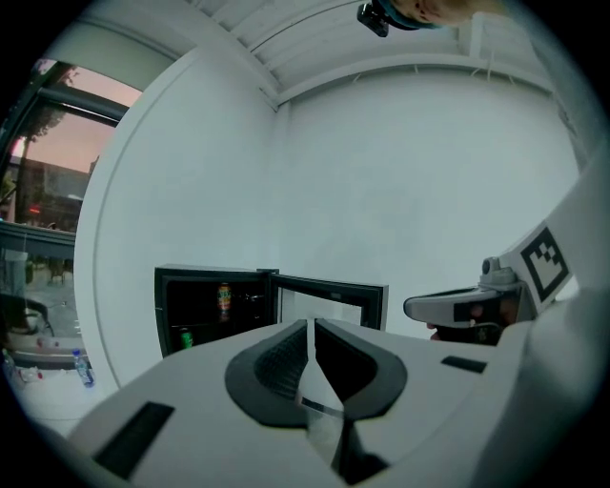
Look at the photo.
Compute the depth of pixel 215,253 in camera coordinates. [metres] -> 0.739 metres
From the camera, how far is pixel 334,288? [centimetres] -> 29.0 centimetres
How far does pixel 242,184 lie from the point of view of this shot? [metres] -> 0.894 metres
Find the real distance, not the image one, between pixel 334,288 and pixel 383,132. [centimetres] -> 100.4 centimetres
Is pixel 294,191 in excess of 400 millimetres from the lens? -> Yep
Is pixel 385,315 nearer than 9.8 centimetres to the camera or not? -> Nope
